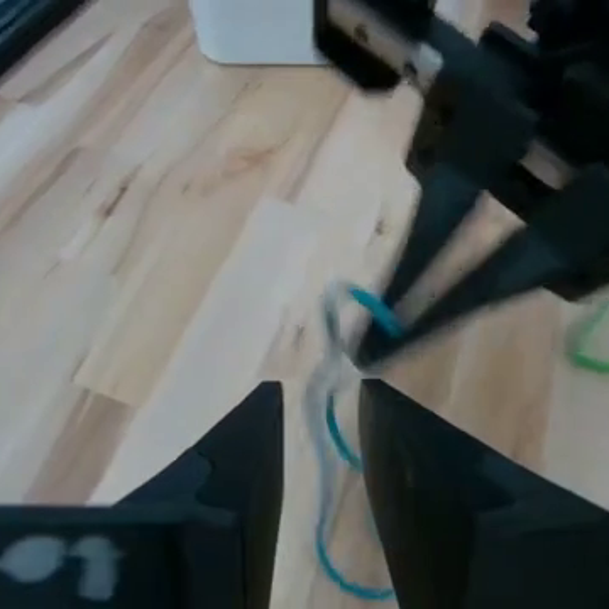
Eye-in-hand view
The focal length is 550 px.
[request] Starting from the current fingertip position, how should the arm move in the gripper frame to reach the white bin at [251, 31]?
A. 1.1 in right, then 4.3 in down, then 12.9 in forward B. 1.1 in right, then 4.3 in up, then 12.9 in forward C. 1.1 in left, then 4.3 in down, then 12.9 in forward D. 1.1 in left, then 4.3 in up, then 12.9 in forward
[reply] D
